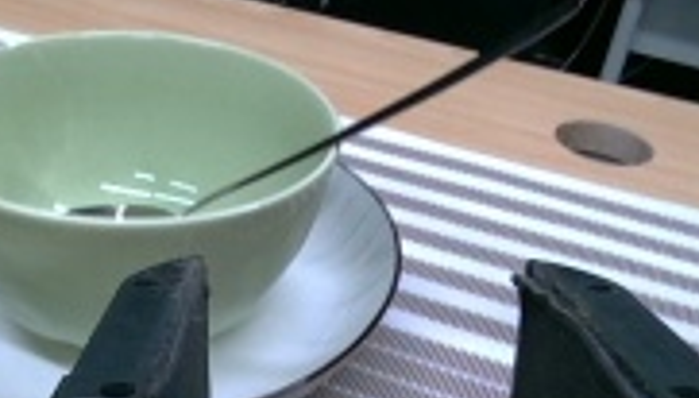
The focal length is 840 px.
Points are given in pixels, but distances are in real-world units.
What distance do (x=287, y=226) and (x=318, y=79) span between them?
26.2cm

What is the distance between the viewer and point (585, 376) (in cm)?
8.5

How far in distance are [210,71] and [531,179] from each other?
0.171 m

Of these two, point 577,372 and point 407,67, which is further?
point 407,67

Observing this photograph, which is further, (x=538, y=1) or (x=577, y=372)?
(x=538, y=1)

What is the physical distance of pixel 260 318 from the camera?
272 millimetres

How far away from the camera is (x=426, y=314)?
296 mm

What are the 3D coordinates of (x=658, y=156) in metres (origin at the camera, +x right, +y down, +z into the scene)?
(0.153, -0.020, 0.435)

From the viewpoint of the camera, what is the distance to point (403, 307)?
29.9cm

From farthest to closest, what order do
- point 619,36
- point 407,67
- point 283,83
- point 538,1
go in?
point 619,36
point 538,1
point 407,67
point 283,83

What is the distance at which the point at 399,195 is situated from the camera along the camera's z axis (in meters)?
0.369

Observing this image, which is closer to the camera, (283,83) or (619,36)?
(283,83)

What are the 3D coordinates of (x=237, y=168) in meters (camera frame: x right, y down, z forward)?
(-0.038, -0.010, 0.285)

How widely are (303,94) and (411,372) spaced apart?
0.311 feet

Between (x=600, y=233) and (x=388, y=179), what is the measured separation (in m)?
0.093

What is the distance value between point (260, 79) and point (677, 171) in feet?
0.778

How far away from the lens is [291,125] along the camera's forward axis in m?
0.271

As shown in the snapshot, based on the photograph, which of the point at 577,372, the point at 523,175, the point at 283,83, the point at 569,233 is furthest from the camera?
the point at 523,175

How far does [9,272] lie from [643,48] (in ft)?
5.843

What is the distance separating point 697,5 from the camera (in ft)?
5.752

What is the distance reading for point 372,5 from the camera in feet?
6.974

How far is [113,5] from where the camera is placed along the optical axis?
533mm

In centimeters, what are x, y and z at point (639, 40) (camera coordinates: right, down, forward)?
(59.0, -31.8, 181.3)
